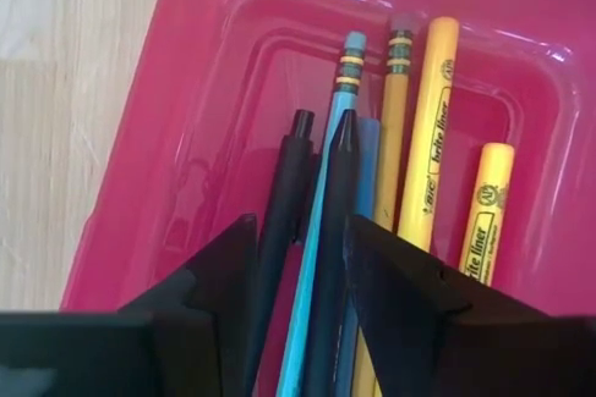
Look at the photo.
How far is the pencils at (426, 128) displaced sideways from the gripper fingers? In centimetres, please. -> Estimate: 4.1 centimetres right.
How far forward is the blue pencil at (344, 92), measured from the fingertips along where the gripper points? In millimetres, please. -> 34 millimetres more.
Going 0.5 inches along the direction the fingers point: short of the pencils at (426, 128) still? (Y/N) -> Y
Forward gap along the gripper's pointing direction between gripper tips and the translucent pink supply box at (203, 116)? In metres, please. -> 0.040 metres ahead.
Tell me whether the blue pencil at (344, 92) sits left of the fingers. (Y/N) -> N
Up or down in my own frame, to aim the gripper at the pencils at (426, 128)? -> In gripper coordinates, pointing straight at the pencils at (426, 128) requires the gripper to move up.
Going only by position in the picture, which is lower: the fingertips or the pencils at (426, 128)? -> The fingertips are lower in the picture.
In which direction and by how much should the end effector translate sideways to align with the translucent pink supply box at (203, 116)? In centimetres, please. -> 3.1 centimetres left to line up with the translucent pink supply box at (203, 116).
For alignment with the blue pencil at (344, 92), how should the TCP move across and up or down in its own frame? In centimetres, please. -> The in-plane displacement from the gripper axis to the blue pencil at (344, 92) amounts to 1.7 centimetres right and 3.7 centimetres up.
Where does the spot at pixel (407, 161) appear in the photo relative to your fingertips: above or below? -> In the photo, the spot at pixel (407, 161) is above the fingertips.
